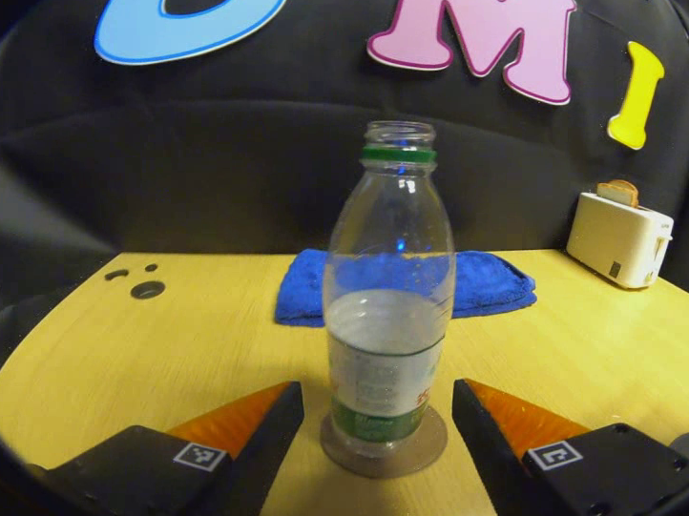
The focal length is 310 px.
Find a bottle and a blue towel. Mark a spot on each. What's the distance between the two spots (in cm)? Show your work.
Bottle: at (388, 271), depth: about 10.6 cm
Blue towel: at (494, 290), depth: about 36.5 cm
Difference across the image: about 15.2 cm
Depth difference = 36.5 - 10.6 = 25.9 cm
Straight-line distance = sqrt(difference across the image^2 + depth difference^2) = sqrt(15.2^2 + 25.9^2) = 30.0 cm
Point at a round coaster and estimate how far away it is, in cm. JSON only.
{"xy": [422, 447], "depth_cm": 16.4}
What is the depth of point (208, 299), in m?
0.324
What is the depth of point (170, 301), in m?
0.304
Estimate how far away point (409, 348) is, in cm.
11.3
